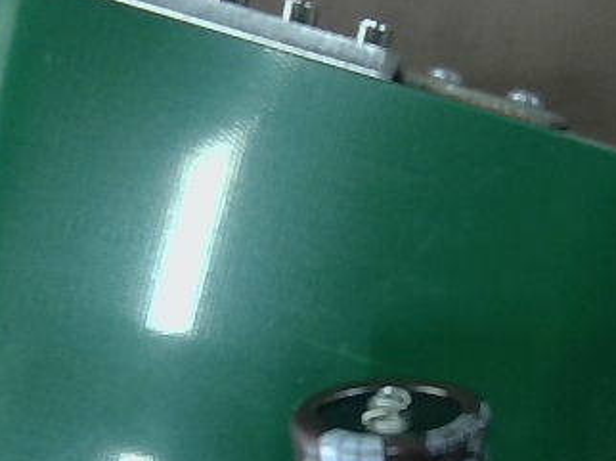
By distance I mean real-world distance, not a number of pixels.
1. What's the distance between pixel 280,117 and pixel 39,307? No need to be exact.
6 centimetres
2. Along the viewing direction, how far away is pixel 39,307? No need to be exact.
18 centimetres
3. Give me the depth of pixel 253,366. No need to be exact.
17 centimetres
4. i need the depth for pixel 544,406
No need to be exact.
17 centimetres
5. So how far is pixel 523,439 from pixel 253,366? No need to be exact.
5 centimetres
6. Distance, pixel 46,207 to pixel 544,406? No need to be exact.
10 centimetres
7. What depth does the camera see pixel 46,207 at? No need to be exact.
18 centimetres
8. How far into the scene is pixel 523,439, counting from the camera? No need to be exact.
17 centimetres
